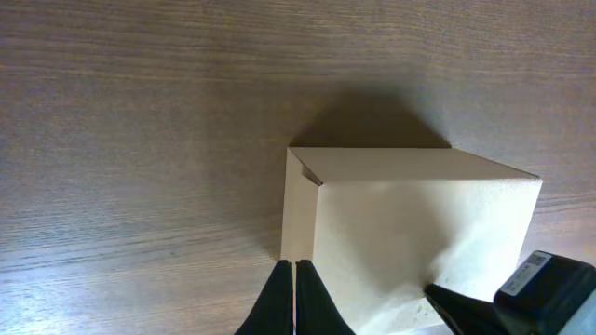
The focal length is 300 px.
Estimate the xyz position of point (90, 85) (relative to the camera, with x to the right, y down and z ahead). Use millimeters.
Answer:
(-165, -66, 237)

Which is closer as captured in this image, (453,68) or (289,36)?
(289,36)

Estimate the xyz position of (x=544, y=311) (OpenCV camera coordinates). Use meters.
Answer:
(0.109, 0.064, 0.133)

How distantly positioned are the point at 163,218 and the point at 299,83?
17.8 centimetres

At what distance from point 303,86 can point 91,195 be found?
0.690ft

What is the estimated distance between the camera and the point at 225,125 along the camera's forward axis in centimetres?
27.2

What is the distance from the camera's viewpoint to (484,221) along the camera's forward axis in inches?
9.50

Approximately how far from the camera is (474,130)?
0.339 metres

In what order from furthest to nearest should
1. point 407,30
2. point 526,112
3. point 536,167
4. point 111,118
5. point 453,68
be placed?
point 536,167 > point 526,112 > point 453,68 > point 407,30 > point 111,118

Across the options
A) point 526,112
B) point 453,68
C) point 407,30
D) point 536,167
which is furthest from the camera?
point 536,167

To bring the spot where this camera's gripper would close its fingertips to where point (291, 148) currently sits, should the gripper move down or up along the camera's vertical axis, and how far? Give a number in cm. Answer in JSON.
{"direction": "up", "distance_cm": 5.3}

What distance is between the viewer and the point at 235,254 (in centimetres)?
31.1

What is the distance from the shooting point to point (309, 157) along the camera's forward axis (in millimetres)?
259

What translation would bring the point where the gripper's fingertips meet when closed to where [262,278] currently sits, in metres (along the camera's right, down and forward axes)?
(-0.039, 0.086, 0.233)

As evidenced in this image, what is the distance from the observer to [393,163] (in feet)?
0.841

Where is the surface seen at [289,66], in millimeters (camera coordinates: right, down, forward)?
(-9, -91, 270)

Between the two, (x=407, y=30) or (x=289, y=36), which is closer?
(x=289, y=36)

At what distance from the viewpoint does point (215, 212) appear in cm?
29.3

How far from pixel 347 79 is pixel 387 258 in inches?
6.47

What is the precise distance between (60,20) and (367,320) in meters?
0.324

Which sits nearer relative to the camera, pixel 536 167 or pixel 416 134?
pixel 416 134

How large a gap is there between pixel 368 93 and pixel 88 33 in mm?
240

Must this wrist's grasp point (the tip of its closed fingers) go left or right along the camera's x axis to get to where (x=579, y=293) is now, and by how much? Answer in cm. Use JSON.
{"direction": "right", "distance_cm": 12.6}

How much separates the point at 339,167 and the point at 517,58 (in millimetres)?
254

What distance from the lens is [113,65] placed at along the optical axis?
23.7 centimetres

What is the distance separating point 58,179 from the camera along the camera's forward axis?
0.823 feet

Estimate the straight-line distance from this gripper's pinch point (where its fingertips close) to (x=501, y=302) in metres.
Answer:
0.126
